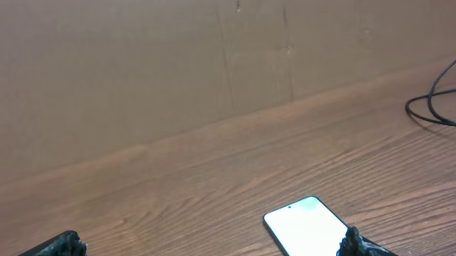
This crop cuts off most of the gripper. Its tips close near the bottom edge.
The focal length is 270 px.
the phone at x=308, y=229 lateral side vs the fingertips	Right
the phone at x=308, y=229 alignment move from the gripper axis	Right by 10.2 cm, down by 13.6 cm
